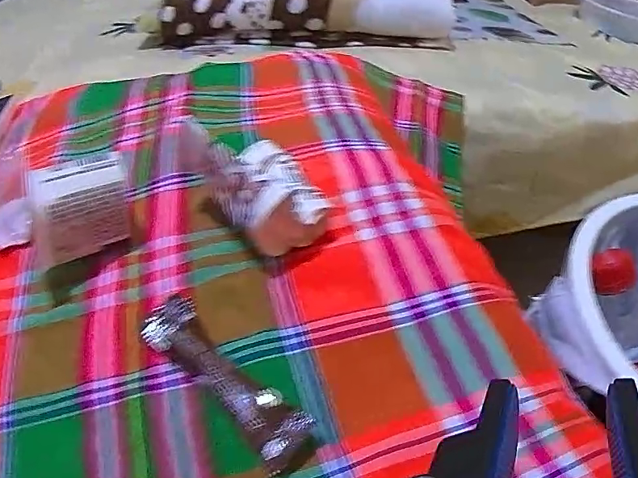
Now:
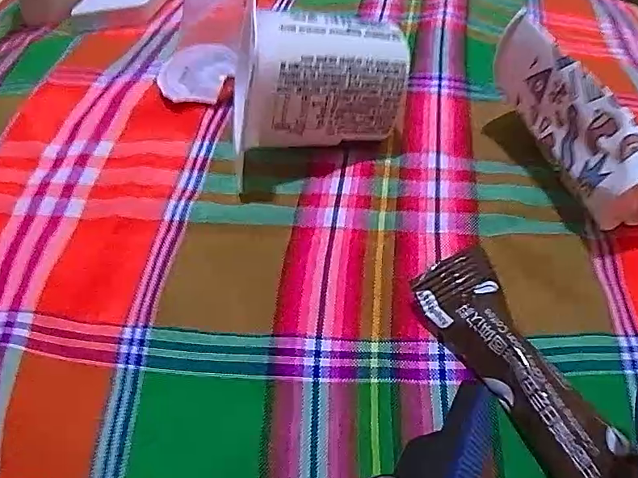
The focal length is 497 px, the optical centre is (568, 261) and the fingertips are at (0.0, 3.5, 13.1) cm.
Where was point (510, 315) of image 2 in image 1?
[205, 333]
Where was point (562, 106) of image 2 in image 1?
[220, 177]
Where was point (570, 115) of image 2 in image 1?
[226, 182]
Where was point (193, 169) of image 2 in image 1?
[20, 294]
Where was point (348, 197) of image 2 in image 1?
[114, 284]
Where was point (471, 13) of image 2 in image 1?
[194, 114]
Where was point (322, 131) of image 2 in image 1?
[89, 243]
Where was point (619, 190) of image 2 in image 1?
[256, 226]
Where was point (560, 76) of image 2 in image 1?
[212, 157]
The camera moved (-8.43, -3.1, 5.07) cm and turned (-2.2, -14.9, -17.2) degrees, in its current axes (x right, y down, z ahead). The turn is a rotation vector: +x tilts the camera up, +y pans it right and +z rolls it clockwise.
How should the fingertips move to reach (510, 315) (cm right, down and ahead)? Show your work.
In image 1: (205, 333)
Lens distortion: too large to triangulate
Depth ≈ 14.7 cm
Right of the camera = (x - centre x) * depth / focal length = (510 - 568) * 14.7 / 497 = -1.7 cm
Down from the camera = (y - centre y) * depth / focal length = (315 - 261) * 14.7 / 497 = 1.6 cm
Offset = (right, down, depth) - fingertips = (-1.7, 1.6, 14.7) - (0.0, 3.5, 13.1) = (-1.7, -1.9, 1.6) cm
Between the fingers? no
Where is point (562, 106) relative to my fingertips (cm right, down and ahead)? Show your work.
In image 1: (220, 177)
Lens distortion: too large to triangulate
Depth ≈ 16.0 cm
Right of the camera = (x - centre x) * depth / focal length = (562 - 568) * 16.0 / 497 = -0.2 cm
Down from the camera = (y - centre y) * depth / focal length = (106 - 261) * 16.0 / 497 = -5.0 cm
Offset = (right, down, depth) - fingertips = (-0.2, -5.0, 16.0) - (0.0, 3.5, 13.1) = (-0.2, -8.5, 2.9) cm
Between the fingers? no
